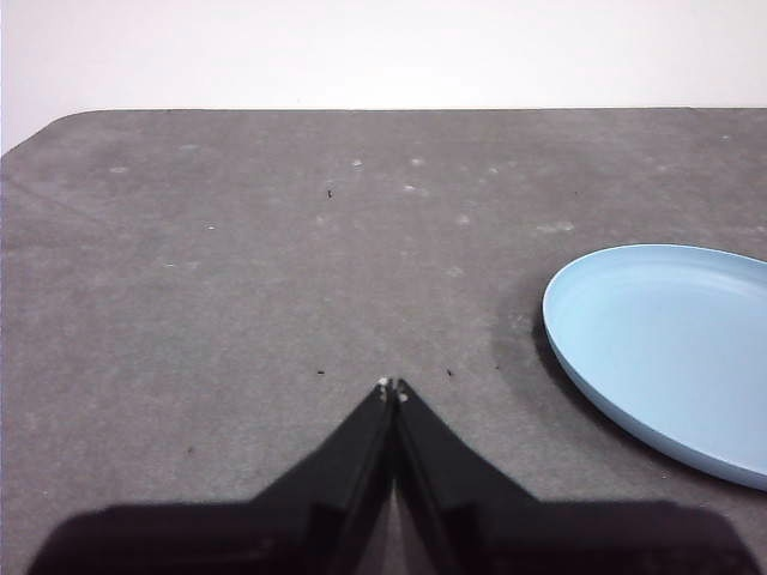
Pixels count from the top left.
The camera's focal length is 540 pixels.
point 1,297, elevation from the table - 0 centimetres.
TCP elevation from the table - 11 centimetres.
